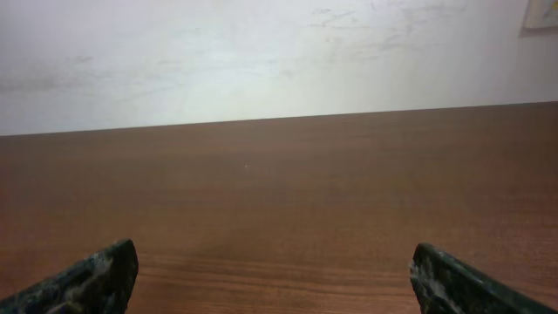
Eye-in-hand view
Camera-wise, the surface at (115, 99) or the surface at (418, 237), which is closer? Comparing how far the surface at (115, 99) and the surface at (418, 237) are from the camera, the nearer is the surface at (418, 237).
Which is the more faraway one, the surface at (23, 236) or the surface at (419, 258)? Comparing how far the surface at (23, 236) and the surface at (419, 258) are from the camera, the farther is the surface at (23, 236).
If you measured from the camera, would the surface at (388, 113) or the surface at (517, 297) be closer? Between the surface at (388, 113) and the surface at (517, 297), the one that comes first in depth is the surface at (517, 297).
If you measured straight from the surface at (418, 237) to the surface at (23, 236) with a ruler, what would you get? Measured point to point, the surface at (418, 237) and the surface at (23, 236) are 51.1 cm apart.
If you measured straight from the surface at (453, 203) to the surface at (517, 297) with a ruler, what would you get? The straight-line distance between the surface at (453, 203) and the surface at (517, 297) is 32.7 cm.
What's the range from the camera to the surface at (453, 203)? Looking through the camera, the surface at (453, 203) is about 34.2 cm away.
